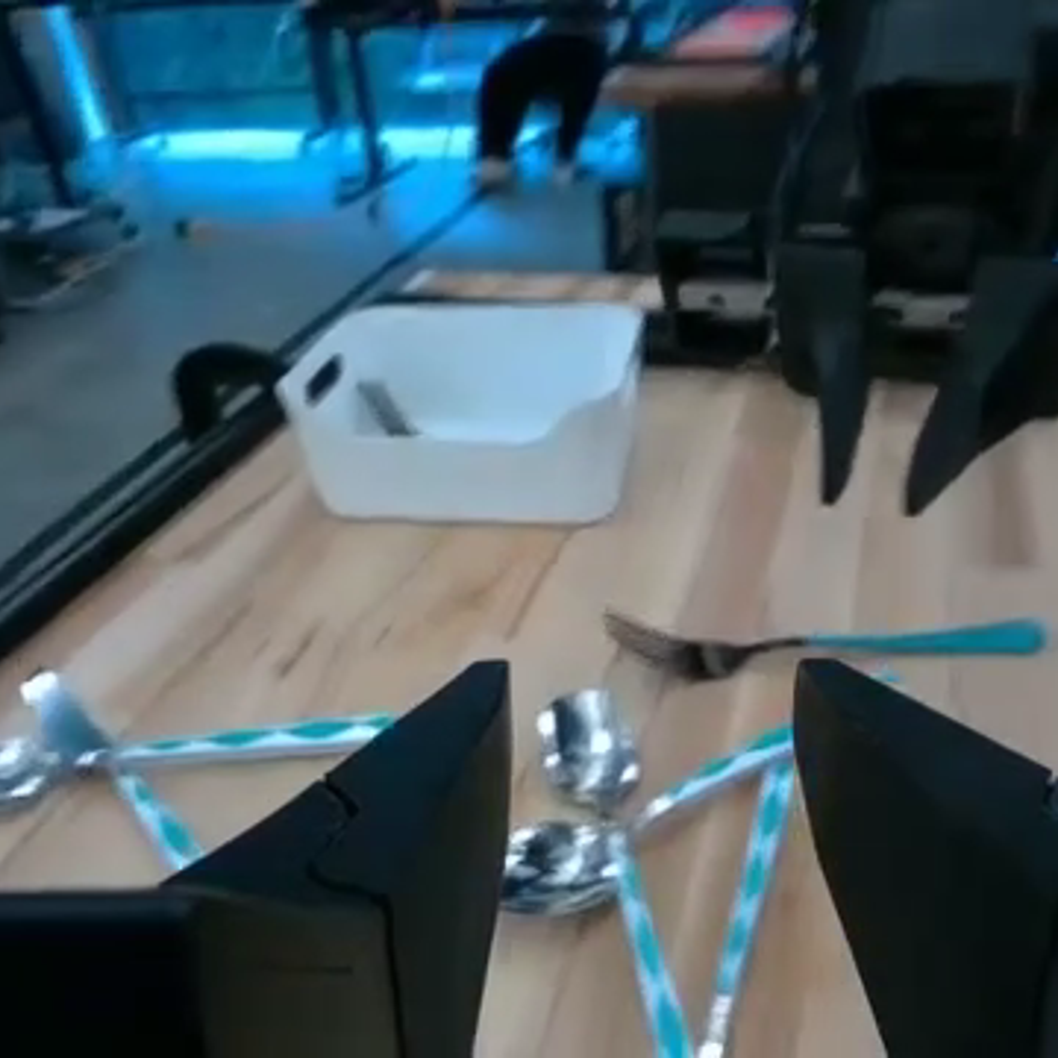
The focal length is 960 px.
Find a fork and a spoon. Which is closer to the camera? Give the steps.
Fork: at (706, 659), depth ≈ 43.8 cm
Spoon: at (589, 745), depth ≈ 37.7 cm
Compare the depths: 37.7 < 43.8
Closer to the camera: spoon
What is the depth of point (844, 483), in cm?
27.4
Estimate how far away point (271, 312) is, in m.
3.200
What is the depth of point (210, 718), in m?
0.431
